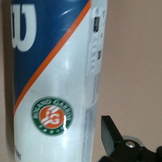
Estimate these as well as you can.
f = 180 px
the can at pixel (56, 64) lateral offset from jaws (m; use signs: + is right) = +0.007
